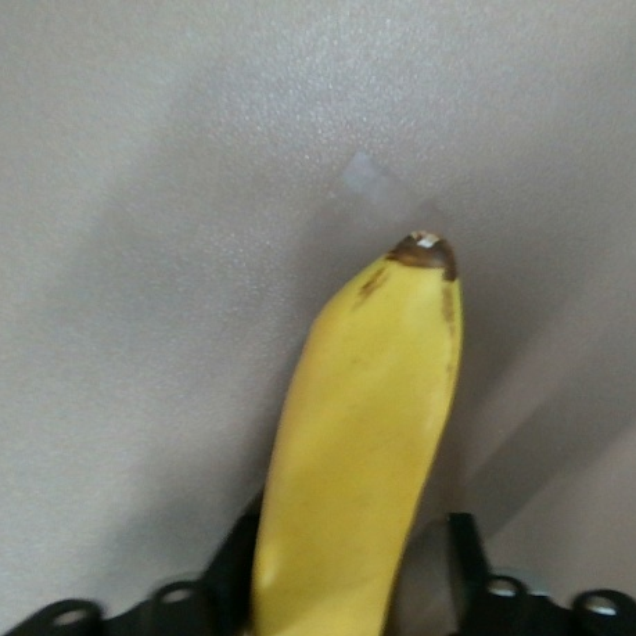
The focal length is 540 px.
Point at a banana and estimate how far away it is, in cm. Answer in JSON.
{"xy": [367, 402], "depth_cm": 11.1}
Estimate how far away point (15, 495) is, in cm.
13.8
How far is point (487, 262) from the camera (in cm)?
13.3
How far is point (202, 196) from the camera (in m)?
0.124
